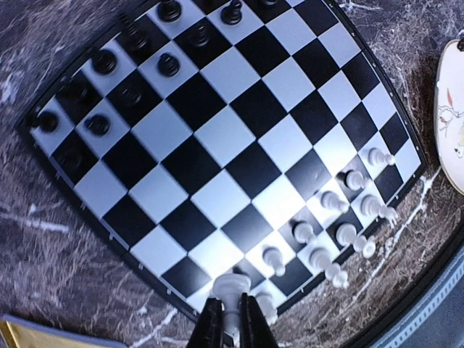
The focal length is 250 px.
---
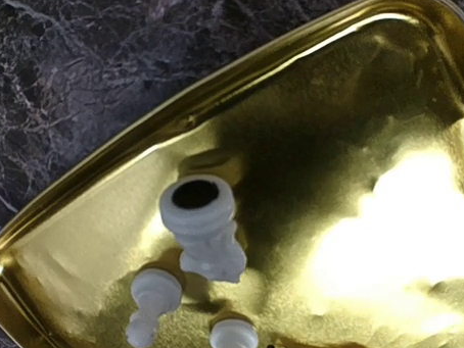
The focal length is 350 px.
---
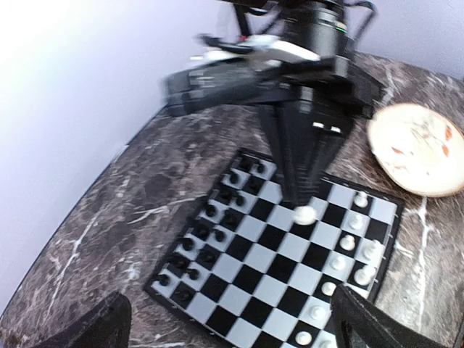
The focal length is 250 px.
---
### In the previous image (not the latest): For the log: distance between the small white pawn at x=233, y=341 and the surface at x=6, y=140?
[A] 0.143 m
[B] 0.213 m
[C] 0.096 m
C

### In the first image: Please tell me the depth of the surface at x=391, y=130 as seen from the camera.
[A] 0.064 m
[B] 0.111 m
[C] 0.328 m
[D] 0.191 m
D

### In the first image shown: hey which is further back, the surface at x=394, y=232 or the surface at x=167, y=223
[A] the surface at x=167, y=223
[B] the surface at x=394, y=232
B

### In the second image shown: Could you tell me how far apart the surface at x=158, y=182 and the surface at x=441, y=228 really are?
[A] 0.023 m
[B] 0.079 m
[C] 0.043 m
B

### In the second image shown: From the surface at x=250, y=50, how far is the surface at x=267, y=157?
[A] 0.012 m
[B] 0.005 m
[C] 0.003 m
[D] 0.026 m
D

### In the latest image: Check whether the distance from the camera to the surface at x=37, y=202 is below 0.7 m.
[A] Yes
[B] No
A

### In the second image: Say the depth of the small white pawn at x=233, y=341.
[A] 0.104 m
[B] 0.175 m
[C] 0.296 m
A

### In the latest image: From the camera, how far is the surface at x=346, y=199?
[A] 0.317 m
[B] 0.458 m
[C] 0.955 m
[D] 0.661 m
A

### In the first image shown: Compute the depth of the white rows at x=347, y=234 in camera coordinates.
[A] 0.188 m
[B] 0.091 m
A

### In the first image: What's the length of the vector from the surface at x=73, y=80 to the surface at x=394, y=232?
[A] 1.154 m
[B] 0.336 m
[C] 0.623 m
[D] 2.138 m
B

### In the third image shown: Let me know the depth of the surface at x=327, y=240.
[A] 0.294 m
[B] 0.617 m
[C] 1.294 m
A

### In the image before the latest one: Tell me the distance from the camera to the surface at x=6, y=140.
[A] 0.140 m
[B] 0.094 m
B

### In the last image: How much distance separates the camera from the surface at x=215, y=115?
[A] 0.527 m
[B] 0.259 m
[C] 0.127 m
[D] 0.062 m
A

